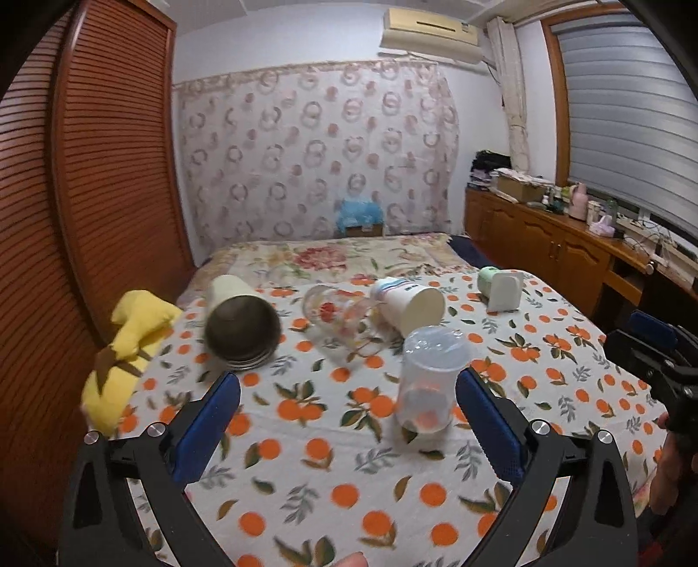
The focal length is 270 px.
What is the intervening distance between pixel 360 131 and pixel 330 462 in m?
2.201

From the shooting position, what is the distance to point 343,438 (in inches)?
8.38

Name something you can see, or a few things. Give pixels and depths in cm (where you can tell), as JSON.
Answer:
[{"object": "yellow plush toy", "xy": [127, 349], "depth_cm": 39.6}, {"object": "brown louvred wardrobe", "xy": [87, 196]}, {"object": "wooden cabinet", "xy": [545, 244], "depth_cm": 128.4}, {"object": "clear printed glass", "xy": [338, 321]}, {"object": "white cup", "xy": [410, 305], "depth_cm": 29.5}, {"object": "green cup", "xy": [500, 286], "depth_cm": 35.6}]

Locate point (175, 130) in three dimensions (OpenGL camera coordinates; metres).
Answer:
(-1.440, 1.384, -1.561)

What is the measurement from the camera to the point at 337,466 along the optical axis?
0.188m

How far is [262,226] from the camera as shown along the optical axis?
6.941ft

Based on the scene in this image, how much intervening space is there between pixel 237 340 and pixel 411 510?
27.2cm

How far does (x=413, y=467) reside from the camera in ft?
0.598

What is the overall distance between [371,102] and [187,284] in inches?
73.34

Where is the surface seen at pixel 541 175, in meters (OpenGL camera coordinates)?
(1.549, 0.975, -1.586)

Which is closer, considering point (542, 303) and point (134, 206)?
point (542, 303)

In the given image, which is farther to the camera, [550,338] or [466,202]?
[466,202]

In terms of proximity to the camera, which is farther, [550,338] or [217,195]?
[217,195]

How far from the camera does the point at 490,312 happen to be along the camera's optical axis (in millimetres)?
370

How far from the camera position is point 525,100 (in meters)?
1.406

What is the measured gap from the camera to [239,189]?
6.356ft

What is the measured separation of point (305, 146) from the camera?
1.856 m

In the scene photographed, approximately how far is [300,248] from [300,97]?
51.48 inches
